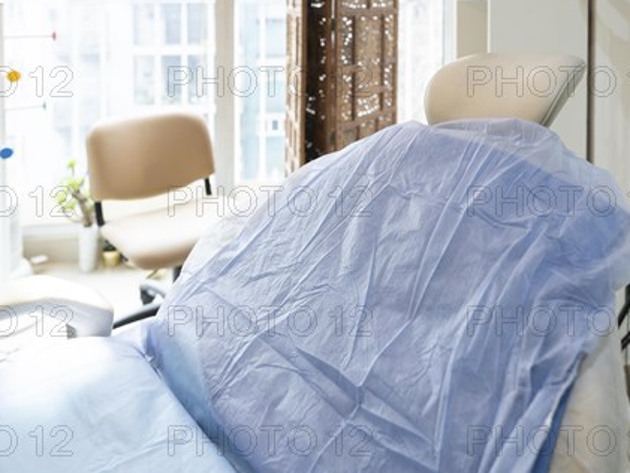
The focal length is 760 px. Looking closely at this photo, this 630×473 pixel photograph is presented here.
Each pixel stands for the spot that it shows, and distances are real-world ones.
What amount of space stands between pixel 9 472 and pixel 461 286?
24.6 inches

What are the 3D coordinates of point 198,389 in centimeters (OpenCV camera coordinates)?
(-17, 22, 111)

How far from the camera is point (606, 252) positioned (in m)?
1.00

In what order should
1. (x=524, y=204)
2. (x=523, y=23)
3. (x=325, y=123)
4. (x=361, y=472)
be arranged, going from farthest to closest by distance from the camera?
(x=325, y=123), (x=523, y=23), (x=524, y=204), (x=361, y=472)

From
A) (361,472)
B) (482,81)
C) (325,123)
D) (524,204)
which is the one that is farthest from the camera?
(325,123)

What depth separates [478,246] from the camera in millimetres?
1060

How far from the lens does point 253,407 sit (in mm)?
1030

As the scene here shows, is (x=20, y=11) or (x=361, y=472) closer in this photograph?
(x=361, y=472)

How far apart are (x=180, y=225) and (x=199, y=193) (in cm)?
53

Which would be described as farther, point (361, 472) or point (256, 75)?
point (256, 75)

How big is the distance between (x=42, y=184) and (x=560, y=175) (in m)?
3.32

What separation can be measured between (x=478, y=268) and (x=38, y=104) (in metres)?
3.05

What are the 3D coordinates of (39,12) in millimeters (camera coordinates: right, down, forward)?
(-1351, -1097, 3728)

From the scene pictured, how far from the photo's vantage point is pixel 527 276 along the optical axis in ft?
3.19

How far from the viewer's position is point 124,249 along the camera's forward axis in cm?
246

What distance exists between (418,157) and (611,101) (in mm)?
1302

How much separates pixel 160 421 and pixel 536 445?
51 centimetres

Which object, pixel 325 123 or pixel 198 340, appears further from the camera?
pixel 325 123

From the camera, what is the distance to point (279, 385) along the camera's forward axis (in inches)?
40.9

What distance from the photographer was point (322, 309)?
1.11 m

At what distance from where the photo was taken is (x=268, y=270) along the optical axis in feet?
4.00

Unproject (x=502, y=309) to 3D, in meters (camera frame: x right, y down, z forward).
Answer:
(0.23, 0.09, 0.95)

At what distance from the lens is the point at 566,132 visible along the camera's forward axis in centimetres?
233
